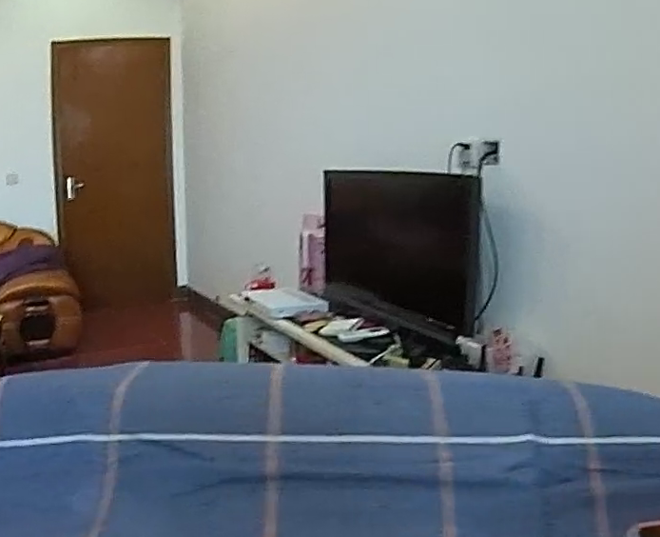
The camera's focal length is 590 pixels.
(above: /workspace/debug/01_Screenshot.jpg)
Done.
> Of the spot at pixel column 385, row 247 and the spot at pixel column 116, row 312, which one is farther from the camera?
The spot at pixel column 116, row 312 is deeper.
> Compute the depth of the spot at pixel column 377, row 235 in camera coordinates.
Approximately 1.92 metres.
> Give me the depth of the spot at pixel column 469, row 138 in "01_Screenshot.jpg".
1.74 metres or so.
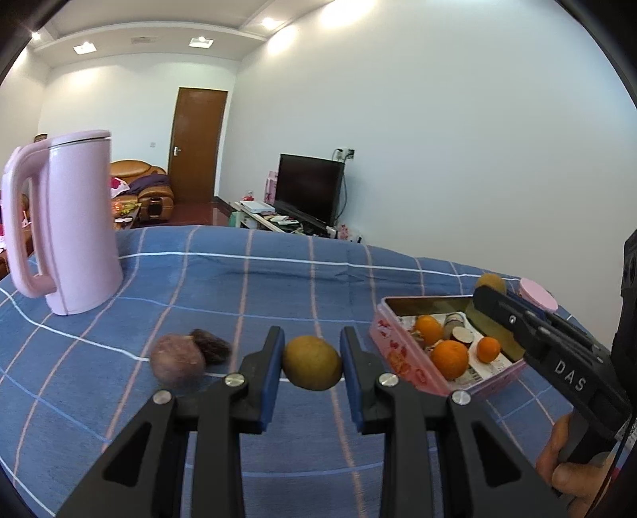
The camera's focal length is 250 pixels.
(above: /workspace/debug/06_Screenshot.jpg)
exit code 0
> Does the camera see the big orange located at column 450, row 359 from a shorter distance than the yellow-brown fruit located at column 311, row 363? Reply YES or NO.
NO.
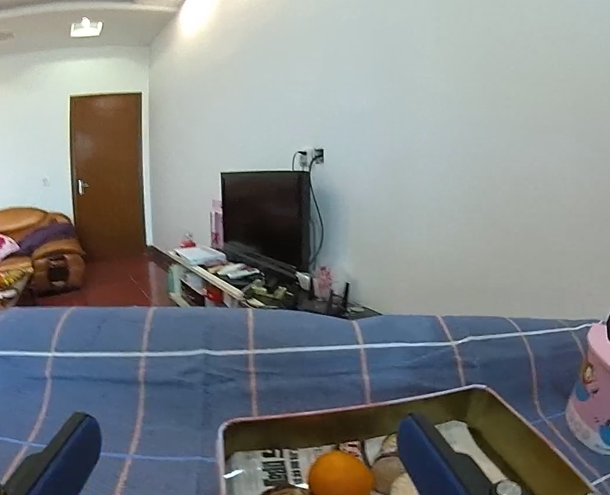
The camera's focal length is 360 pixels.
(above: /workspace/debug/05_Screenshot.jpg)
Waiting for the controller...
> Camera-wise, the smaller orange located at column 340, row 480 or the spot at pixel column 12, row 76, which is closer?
The smaller orange located at column 340, row 480 is closer to the camera.
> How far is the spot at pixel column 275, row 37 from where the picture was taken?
The depth is 1.80 metres.
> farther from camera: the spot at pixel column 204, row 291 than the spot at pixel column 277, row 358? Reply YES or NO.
YES.
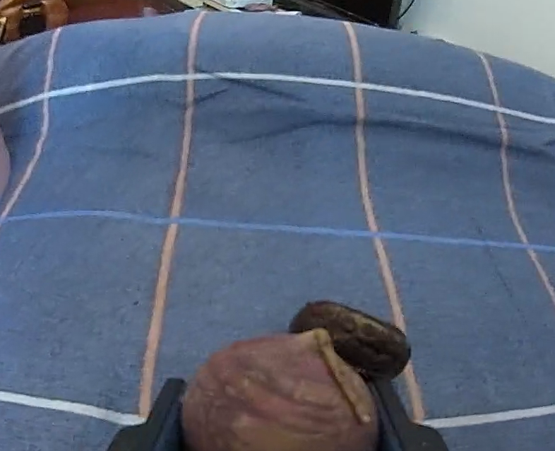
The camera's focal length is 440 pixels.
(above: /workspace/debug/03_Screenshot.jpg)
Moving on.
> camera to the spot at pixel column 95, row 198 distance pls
Close to 0.19 metres.
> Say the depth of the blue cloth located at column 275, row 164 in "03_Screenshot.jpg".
About 0.21 metres.
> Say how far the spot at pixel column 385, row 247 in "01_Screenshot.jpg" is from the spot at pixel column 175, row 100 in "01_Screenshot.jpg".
They're about 2.98 metres apart.
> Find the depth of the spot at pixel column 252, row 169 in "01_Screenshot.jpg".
It's roughly 3.19 metres from the lens.
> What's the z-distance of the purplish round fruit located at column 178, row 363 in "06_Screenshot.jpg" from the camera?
Maybe 0.15 metres.
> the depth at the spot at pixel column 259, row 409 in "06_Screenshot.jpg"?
Estimated at 0.07 metres.
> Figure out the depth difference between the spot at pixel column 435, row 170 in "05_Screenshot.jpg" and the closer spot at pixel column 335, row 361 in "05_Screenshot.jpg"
Something like 0.90 metres.
